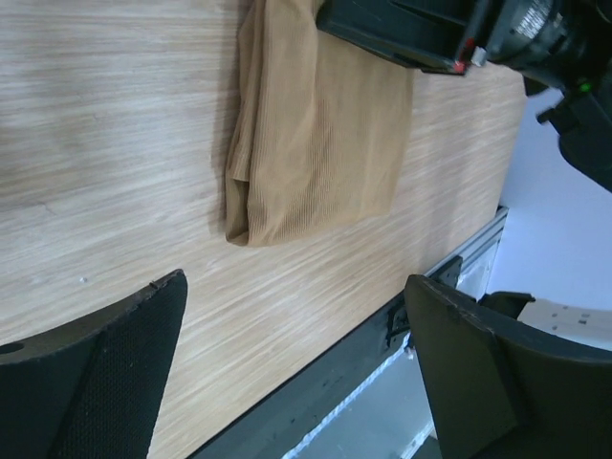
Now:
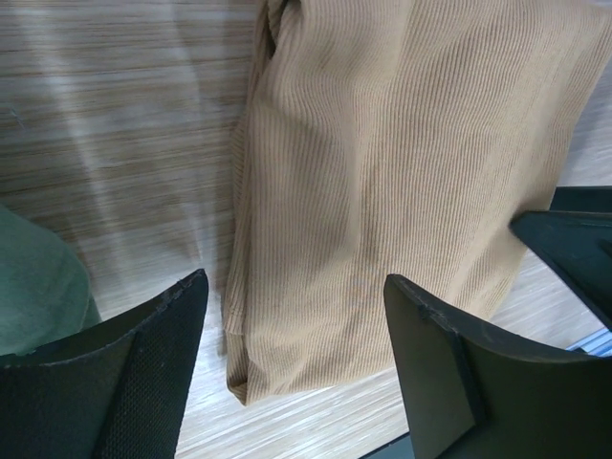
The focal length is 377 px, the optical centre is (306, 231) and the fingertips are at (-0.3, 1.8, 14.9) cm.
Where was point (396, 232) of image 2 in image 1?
[334, 107]
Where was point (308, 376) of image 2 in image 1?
[287, 226]
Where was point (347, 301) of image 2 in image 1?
[309, 156]
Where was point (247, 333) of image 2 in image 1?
[249, 173]
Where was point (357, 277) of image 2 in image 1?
[314, 140]
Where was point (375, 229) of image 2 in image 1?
[323, 103]
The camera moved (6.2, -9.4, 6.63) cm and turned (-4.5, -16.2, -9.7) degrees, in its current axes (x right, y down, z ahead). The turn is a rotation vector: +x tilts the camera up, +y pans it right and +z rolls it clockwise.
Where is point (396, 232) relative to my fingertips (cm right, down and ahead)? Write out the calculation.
Same point in image 1: (334, 107)
Lens distortion: small
Without the rotation = (334, 107) rotated by (4.5, 16.2, 9.7) degrees = (475, 79)
Parallax in y = 79 − 232 = -153 px
Pixels from centre = 79 − 231 = -152 px
Depth = (focal length × move down − pixels from centre × move ahead) ÷ parallax = (377 × (-9.4) − (-152) × 6.63) ÷ (-153) = (-3543.8 − (-1007.76)) ÷ (-153) = -2536.04 ÷ (-153) = 16.6 cm
Right of the camera = (x − centre x) × depth ÷ focal length = (396 − 306) × 16.6 ÷ 377 = 4.0 cm
Down from the camera = (y − centre y) × depth ÷ focal length = (232 − 231) × 16.6 ÷ 377 = 0.0 cm
Offset = (right, down, depth) − fingertips = (4.0, 0.0, 16.6) − (-0.3, 1.8, 14.9) = (4.3, -1.8, 1.7) cm
Between the fingers? no
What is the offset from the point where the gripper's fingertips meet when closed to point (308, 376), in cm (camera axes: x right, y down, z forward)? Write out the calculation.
Same point in image 1: (287, 226)
Lens distortion: small
Without the rotation = (287, 226) rotated by (4.5, 16.2, 9.7) degrees = (399, 202)
Parallax in y = 202 − 376 = -174 px
Pixels from centre = 202 − 231 = -29 px
Depth = (focal length × move down − pixels from centre × move ahead) ÷ parallax = (377 × (-9.4) − (-29) × 6.63) ÷ (-174) = (-3543.8 − (-192.27)) ÷ (-174) = -3351.53 ÷ (-174) = 19.3 cm
Right of the camera = (x − centre x) × depth ÷ focal length = (308 − 306) × 19.3 ÷ 377 = 0.1 cm
Down from the camera = (y − centre y) × depth ÷ focal length = (376 − 231) × 19.3 ÷ 377 = 7.4 cm
Offset = (right, down, depth) − fingertips = (0.1, 7.4, 19.3) − (-0.3, 1.8, 14.9) = (0.4, 5.6, 4.4) cm
Between the fingers? no
